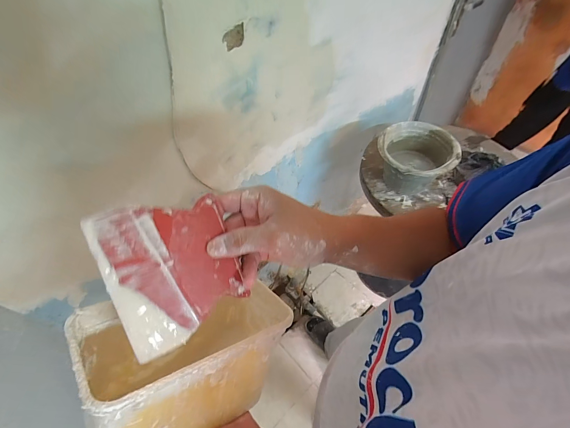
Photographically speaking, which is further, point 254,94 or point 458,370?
point 254,94

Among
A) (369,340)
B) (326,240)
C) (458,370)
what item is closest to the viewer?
(458,370)

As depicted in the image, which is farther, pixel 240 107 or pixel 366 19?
pixel 366 19

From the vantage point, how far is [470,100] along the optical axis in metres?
2.21

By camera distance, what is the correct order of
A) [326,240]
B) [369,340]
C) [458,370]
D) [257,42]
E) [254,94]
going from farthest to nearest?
[254,94] → [257,42] → [369,340] → [326,240] → [458,370]

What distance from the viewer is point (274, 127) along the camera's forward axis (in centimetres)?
92.4

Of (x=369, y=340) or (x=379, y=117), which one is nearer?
(x=369, y=340)

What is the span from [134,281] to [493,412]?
26.4 centimetres

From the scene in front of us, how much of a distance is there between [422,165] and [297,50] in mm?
592

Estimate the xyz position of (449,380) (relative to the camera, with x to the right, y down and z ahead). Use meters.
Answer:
(0.123, 0.125, 0.212)

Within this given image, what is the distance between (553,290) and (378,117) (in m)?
1.36

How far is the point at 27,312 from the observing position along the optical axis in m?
0.68

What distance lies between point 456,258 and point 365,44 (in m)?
1.07

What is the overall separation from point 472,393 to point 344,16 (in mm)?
1000

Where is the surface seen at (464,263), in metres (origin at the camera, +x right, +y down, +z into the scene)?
(0.163, 0.045, 0.256)

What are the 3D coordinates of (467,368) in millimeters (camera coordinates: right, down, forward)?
(130, 110, 202)

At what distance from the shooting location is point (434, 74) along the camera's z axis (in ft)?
5.23

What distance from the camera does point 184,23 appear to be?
24.36 inches

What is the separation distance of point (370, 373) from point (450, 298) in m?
0.13

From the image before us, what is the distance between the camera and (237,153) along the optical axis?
0.92 metres

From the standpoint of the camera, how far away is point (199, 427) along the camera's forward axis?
28.7 centimetres

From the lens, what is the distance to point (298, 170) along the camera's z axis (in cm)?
118.8

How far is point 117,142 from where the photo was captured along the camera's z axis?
660mm
